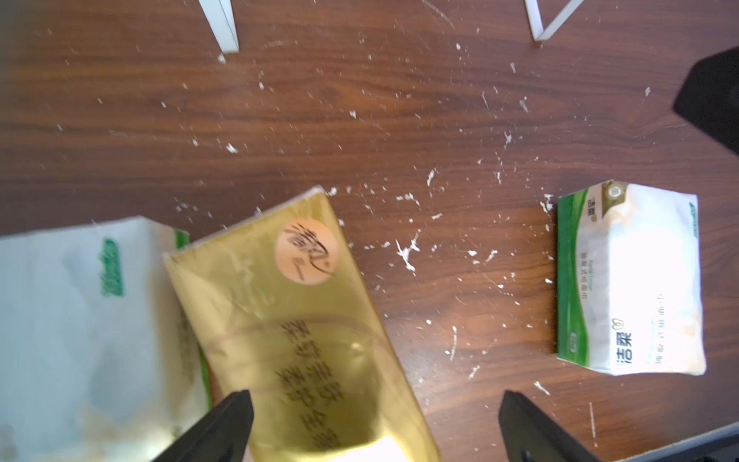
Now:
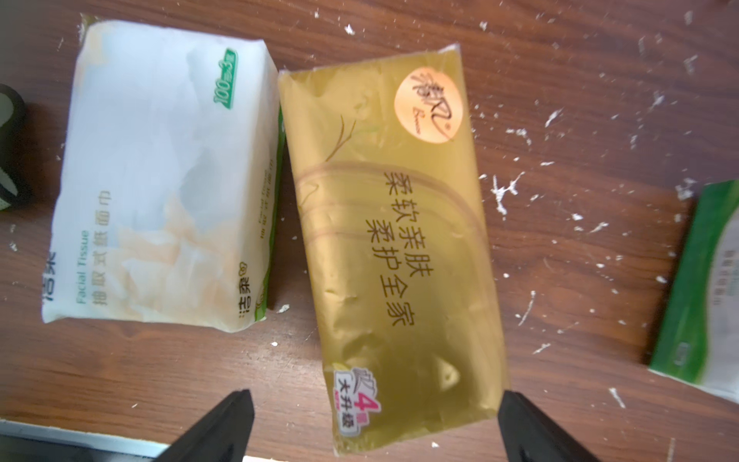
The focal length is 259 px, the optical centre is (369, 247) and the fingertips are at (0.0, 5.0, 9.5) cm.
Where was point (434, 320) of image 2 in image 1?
[356, 434]
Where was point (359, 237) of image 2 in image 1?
[273, 388]
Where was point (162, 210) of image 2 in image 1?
[74, 422]
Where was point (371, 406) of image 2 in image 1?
out of view
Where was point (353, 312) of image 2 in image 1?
[285, 454]
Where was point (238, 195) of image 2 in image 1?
[153, 371]
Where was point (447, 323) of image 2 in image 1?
[368, 432]
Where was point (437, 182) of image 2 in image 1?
[330, 316]
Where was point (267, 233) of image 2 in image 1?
[197, 375]
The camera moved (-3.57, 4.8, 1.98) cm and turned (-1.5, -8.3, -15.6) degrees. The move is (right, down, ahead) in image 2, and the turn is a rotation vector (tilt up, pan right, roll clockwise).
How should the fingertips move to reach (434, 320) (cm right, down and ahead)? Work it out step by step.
In image 1: (356, 434)
Lens distortion: small, but non-square pixels can throw off triangulation
Estimated depth: about 10.2 cm
Right of the camera: about 2.5 cm
Down from the camera: about 2.7 cm
From the fingertips = (right, down, depth) - fingertips = (2.5, 2.7, 10.2) - (0.0, 5.0, 9.5) = (2.5, -2.3, 0.7) cm
Would the fingertips close on that exact spot? no
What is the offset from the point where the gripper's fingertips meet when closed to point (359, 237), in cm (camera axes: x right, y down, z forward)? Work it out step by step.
In image 1: (273, 388)
Lens distortion: small, but non-square pixels can throw off triangulation
Estimated depth: about 10.1 cm
Right of the camera = (x - centre x) * depth / focal length = (359 - 369) * 10.1 / 259 = -0.4 cm
Down from the camera = (y - centre y) * depth / focal length = (237 - 247) * 10.1 / 259 = -0.4 cm
From the fingertips = (right, down, depth) - fingertips = (-0.4, -0.4, 10.1) - (0.0, 5.0, 9.5) = (-0.4, -5.4, 0.6) cm
Would the fingertips close on that exact spot? no
